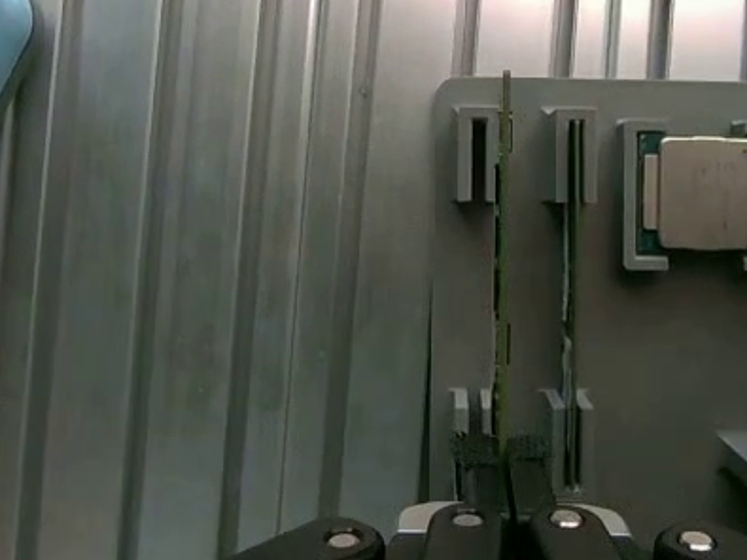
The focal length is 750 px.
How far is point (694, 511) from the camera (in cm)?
29.7
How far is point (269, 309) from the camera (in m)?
0.300
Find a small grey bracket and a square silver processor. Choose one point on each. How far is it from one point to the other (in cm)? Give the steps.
Small grey bracket: at (475, 120), depth ≈ 28.0 cm
Square silver processor: at (712, 178), depth ≈ 28.5 cm
Gap in the image plane ≈ 9.3 cm
Depth gap = 28.5 − 28.0 = 0.5 cm
Straight-line distance = √(gap in the image plane² + depth gap²) = √(9.3² + 0.5²) = 9.3 cm
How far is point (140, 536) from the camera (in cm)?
29.5
